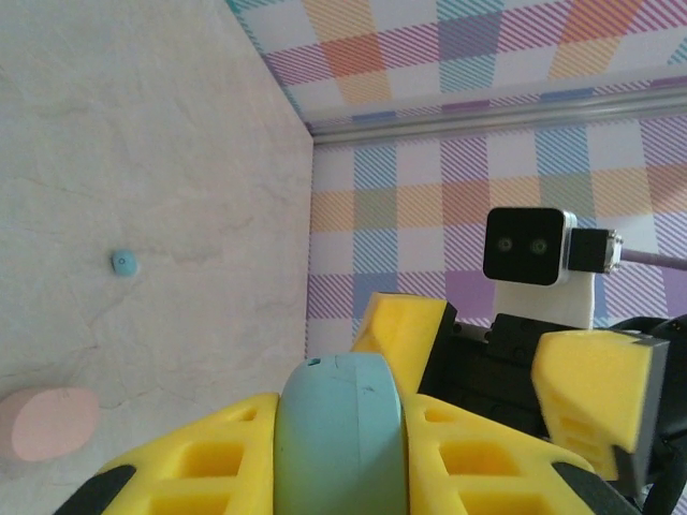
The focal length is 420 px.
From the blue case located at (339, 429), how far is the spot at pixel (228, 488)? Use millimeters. The Euclidean distance from the blue case located at (339, 429) to the spot at pixel (228, 488) measures 23 mm.
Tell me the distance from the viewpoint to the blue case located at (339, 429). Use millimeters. The blue case located at (339, 429) appears at a camera distance of 74 mm.
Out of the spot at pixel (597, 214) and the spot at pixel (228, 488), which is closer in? Comparing the spot at pixel (597, 214) with the spot at pixel (228, 488), the nearer to the camera is the spot at pixel (228, 488).
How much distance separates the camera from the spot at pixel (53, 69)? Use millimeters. The range from the camera to the spot at pixel (53, 69) is 284 mm.
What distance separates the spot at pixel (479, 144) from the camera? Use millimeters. The distance between the lens and the spot at pixel (479, 144) is 827 mm.
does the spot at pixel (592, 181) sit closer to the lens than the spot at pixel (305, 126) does yes
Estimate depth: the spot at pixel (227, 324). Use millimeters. The estimated depth of the spot at pixel (227, 324) from the camera is 497 mm.
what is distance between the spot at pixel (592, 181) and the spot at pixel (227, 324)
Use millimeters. Taking depth into account, the spot at pixel (592, 181) and the spot at pixel (227, 324) are 684 mm apart.
